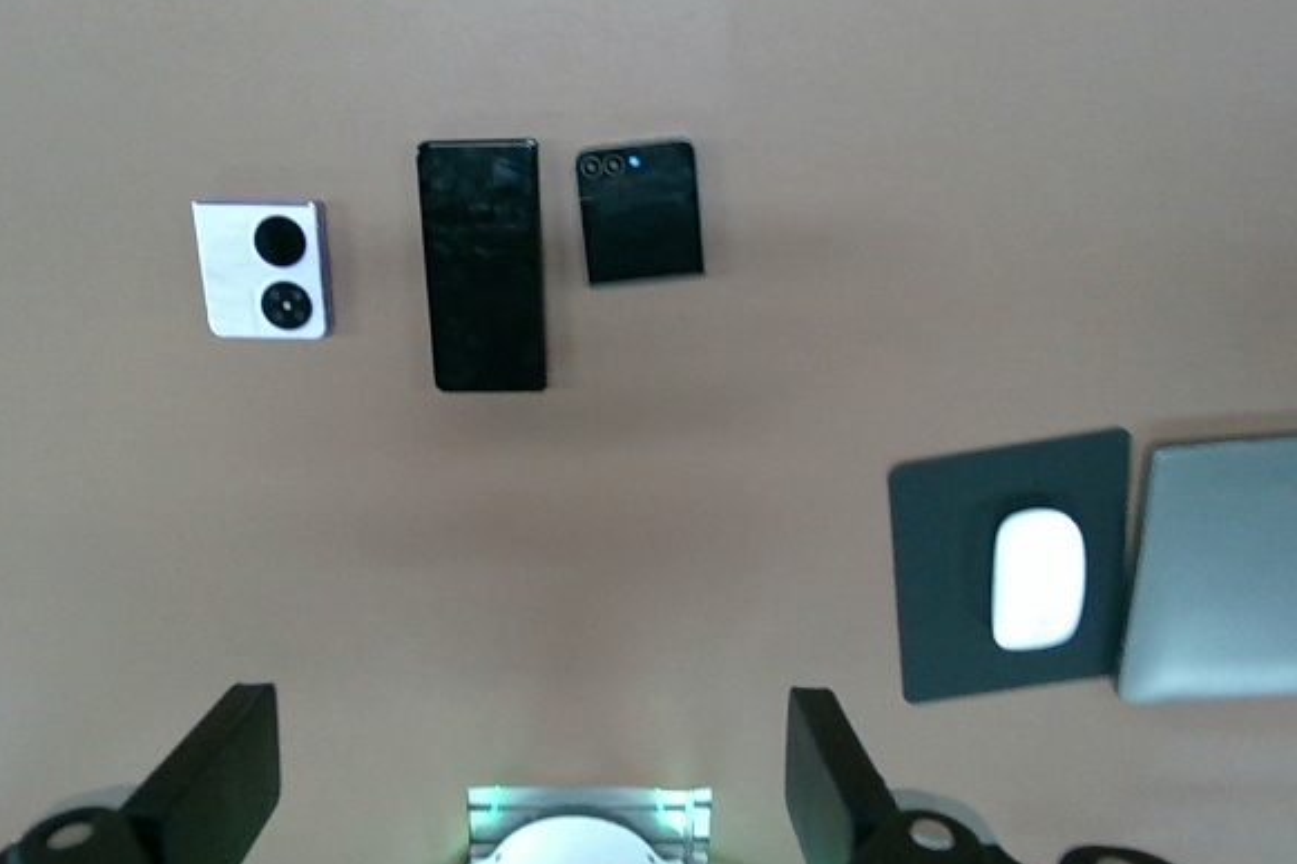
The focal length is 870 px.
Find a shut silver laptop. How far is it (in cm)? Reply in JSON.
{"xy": [1213, 559], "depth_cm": 59.9}
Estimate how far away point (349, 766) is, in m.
0.680
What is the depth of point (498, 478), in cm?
58.9
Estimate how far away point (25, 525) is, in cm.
60.4
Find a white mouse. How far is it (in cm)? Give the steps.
Position in the image: (1041, 577)
Edges: (992, 579), (1086, 579)
Span in pixels = 1086 - 992 = 94 px
Physical span ~ 6.3 cm
Depth = focal length * physical span / span in pixels = 870 * 6.3 / 94 = 58.3 cm
